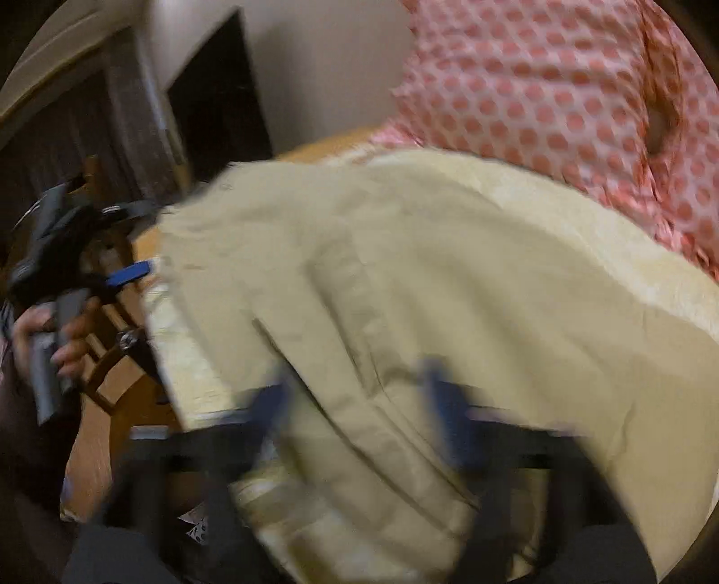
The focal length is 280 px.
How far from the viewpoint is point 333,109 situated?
0.71 meters

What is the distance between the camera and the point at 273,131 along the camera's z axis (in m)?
0.93

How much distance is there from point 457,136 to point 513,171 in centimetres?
12.7

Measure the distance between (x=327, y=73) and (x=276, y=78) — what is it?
0.836 feet

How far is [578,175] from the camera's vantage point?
0.27 meters

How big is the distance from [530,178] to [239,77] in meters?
1.04

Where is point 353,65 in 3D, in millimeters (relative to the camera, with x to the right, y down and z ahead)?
(-16, -628, 564)

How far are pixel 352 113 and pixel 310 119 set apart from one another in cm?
19.0

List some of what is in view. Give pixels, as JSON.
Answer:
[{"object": "pants", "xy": [428, 315]}]

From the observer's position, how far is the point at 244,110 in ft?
2.67

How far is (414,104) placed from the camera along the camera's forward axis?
1.387 feet

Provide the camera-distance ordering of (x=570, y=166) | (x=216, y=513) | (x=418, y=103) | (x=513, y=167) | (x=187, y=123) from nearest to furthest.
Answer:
(x=216, y=513)
(x=570, y=166)
(x=513, y=167)
(x=418, y=103)
(x=187, y=123)

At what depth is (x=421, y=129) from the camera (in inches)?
17.26

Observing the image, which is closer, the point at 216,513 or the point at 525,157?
the point at 216,513

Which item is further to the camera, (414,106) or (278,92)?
(278,92)

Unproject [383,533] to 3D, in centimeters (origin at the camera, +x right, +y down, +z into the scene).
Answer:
(0.9, 9.4, 7.9)

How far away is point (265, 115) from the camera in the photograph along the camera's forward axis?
2.880 ft

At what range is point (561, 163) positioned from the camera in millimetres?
276
